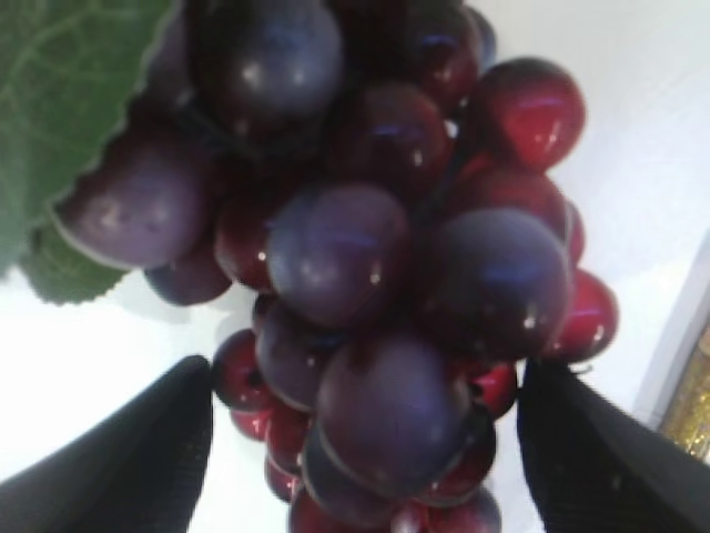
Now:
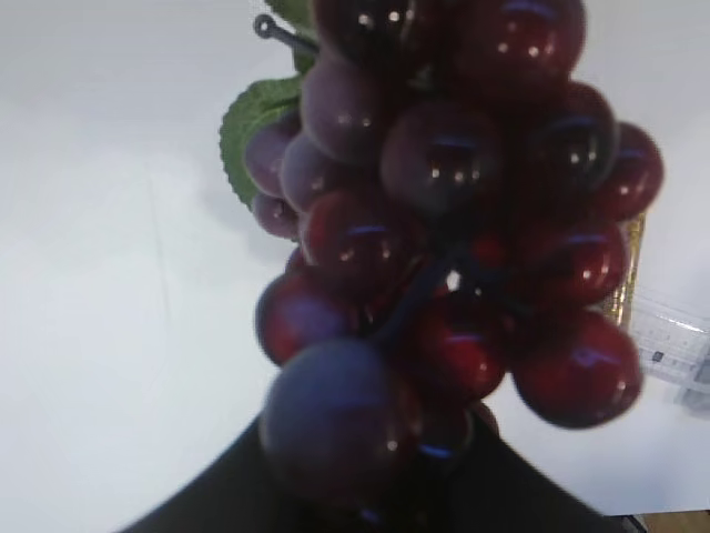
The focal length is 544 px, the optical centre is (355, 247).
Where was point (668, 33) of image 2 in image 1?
out of view
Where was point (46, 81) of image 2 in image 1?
out of view
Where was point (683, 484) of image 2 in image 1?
out of view
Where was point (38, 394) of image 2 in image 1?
out of view
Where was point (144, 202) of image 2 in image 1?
out of view
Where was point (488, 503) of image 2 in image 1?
on the gripper
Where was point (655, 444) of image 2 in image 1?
out of view
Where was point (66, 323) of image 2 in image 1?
out of view
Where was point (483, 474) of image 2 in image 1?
on the gripper
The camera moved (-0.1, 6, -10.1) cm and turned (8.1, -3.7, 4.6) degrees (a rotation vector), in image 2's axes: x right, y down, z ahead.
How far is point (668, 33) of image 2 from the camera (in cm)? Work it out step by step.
Match in image 1: out of view, so can't triangulate
Depth by eye ≈ 24.1 cm
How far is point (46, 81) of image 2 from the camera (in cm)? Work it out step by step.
Match in image 1: out of view, so can't triangulate
Depth by eye ≈ 22.2 cm
